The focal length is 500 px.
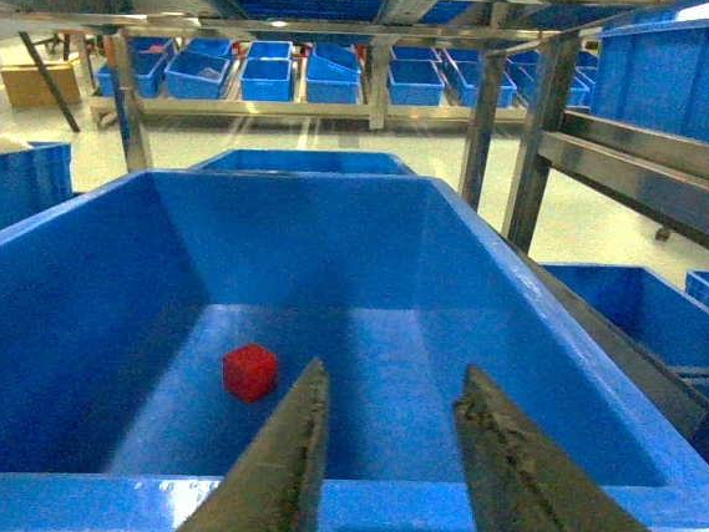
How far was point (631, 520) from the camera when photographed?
64 mm

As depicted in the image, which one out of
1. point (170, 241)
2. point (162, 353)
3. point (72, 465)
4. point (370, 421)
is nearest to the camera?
point (72, 465)

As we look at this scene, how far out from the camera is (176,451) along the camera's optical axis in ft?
1.275

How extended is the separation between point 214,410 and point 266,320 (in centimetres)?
16.9

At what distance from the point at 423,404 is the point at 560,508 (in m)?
0.404

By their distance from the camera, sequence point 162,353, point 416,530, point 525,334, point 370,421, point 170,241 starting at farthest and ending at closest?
point 170,241 > point 162,353 > point 370,421 > point 525,334 > point 416,530

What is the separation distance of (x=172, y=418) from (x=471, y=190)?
0.740 metres

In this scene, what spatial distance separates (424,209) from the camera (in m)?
0.582

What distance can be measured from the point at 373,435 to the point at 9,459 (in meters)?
0.261

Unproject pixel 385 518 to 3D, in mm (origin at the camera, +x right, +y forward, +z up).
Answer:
(8, 132, -67)

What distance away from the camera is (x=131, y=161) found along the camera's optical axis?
36.99 inches

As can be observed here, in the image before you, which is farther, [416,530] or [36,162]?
[36,162]

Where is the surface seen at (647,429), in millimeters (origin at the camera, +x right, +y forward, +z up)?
(101, 172, -56)

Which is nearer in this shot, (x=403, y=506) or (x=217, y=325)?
(x=403, y=506)

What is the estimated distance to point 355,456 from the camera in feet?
1.290

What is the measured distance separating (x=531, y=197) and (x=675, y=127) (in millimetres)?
257

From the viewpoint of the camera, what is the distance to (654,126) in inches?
31.74

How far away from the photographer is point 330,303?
24.61 inches

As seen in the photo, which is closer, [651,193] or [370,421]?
[370,421]

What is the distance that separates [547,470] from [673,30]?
918 mm

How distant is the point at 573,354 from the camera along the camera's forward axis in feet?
0.716

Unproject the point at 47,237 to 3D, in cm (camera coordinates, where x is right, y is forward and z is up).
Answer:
(-23.1, 37.1, 2.2)

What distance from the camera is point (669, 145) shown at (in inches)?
24.88
